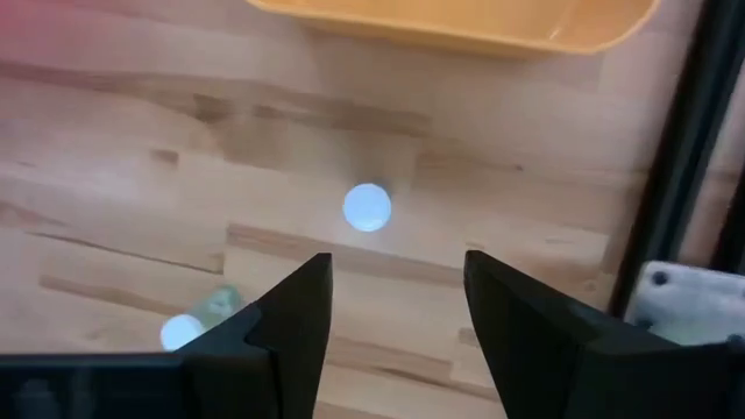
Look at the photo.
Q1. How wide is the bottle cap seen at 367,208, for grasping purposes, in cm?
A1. Roughly 2.6 centimeters.

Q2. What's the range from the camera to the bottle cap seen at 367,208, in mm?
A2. Roughly 209 millimeters.

